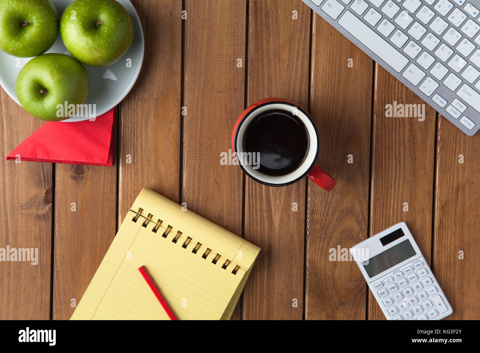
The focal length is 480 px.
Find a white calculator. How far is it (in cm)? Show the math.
Position in the image: (400, 276)
Endpoints: (370, 237), (433, 319)
Apparent span = sqrt((433 - 370)**2 + (319 - 237)**2) = 103 px
Real span ~ 11.8 cm
Distance from the camera = focal length * real span / apparent span = 480 * 11.8 / 103 = 55.0 cm
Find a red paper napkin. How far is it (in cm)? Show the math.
Position in the image: (70, 142)
Endpoints: (6, 156), (111, 137)
Apparent span = sqrt((111 - 6)**2 + (156 - 137)**2) = 107 px
Real span ~ 11.8 cm
Distance from the camera = focal length * real span / apparent span = 480 * 11.8 / 107 = 52.9 cm
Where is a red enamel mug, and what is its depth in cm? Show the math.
Position in the image: (261, 132)
Endpoints: (240, 114), (331, 189)
Apparent span = sqrt((331 - 240)**2 + (189 - 114)**2) = 118 px
Real span ~ 12.1 cm
Distance from the camera = focal length * real span / apparent span = 480 * 12.1 / 118 = 49.2 cm
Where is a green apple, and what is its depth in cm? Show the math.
Position in the image: (52, 86)
Endpoints: (17, 96), (88, 76)
Apparent span = sqrt((88 - 17)**2 + (96 - 76)**2) = 74 px
Real span ~ 7.4 cm
Distance from the camera = focal length * real span / apparent span = 480 * 7.4 / 74 = 48.0 cm
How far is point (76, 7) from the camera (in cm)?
48.1
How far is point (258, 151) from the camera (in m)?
0.506
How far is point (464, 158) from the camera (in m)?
0.552
